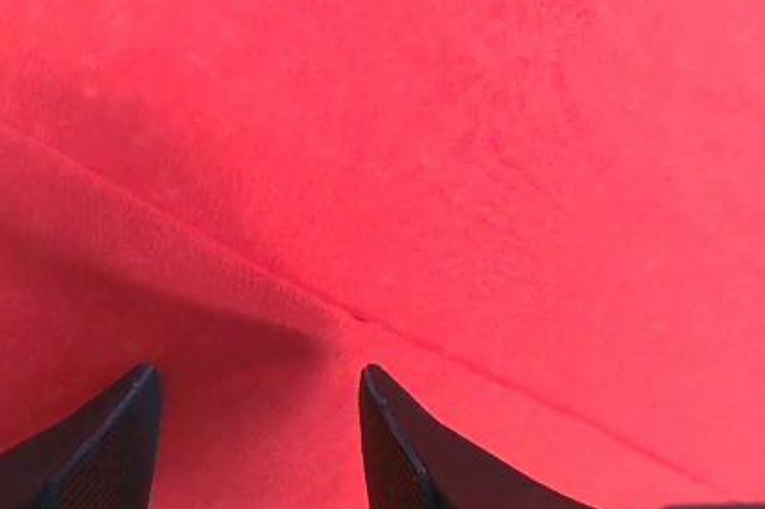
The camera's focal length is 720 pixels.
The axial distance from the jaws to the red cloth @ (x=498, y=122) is 57mm.
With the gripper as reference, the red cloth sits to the right.
